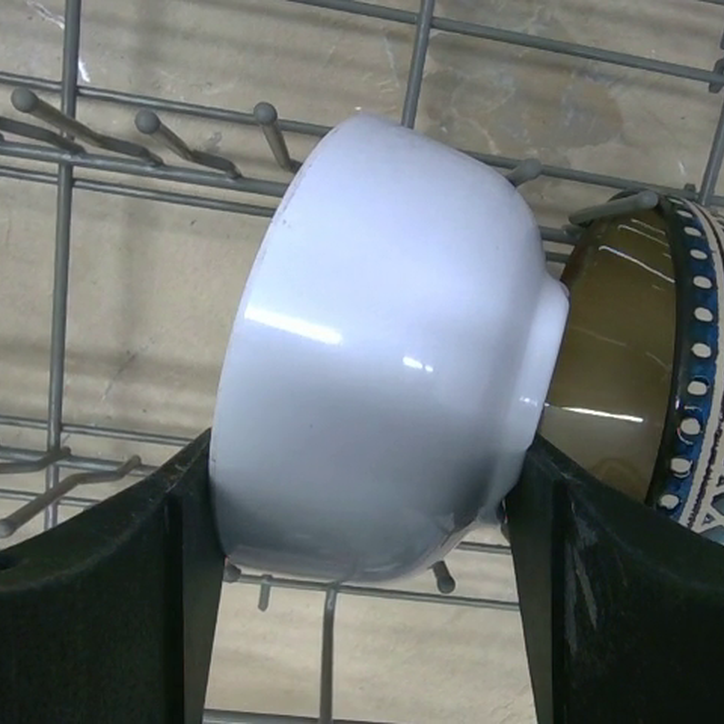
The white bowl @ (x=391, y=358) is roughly 6 centimeters across.
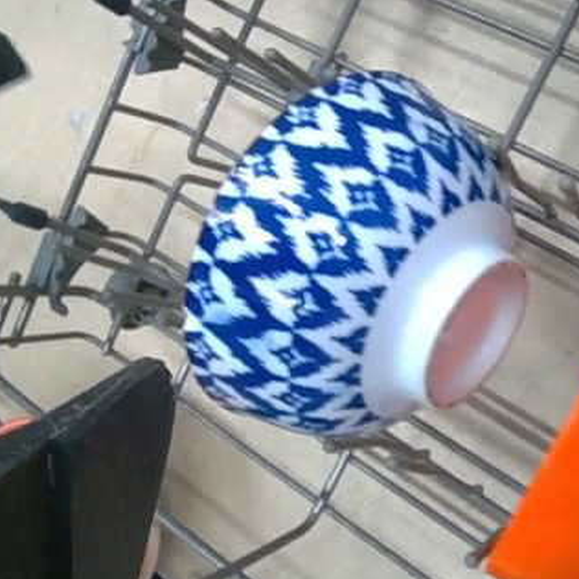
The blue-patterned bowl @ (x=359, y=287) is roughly 10 centimeters across.
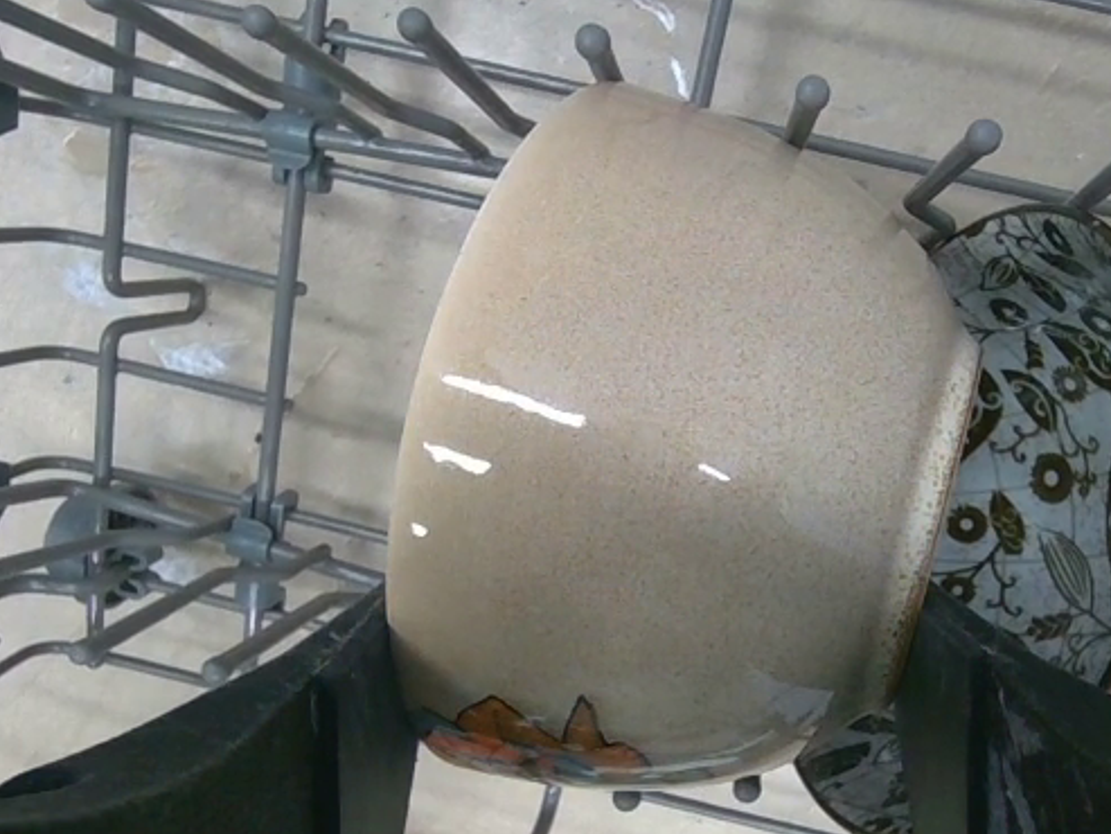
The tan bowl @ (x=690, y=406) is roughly 6 centimeters across.
